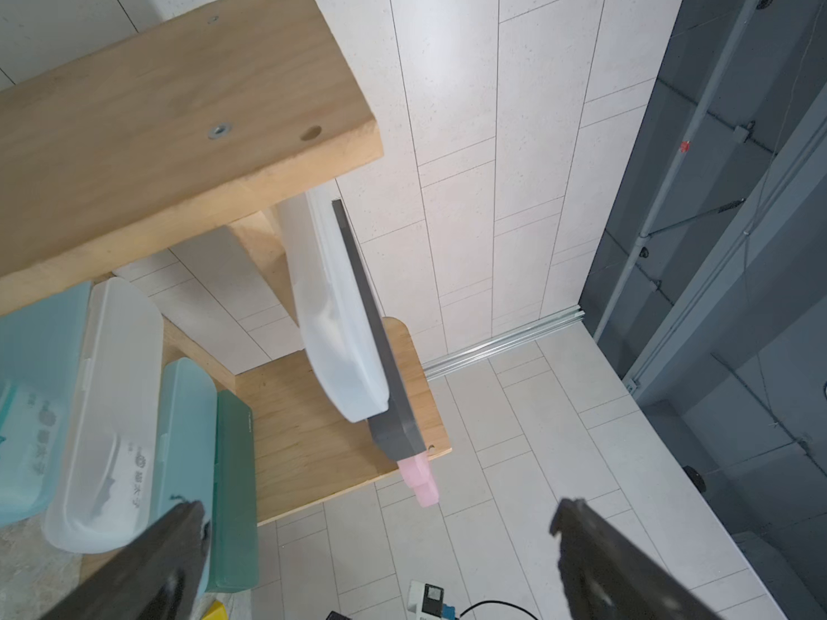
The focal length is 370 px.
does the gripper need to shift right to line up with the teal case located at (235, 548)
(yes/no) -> no
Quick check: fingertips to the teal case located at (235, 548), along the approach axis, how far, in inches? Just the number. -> 7
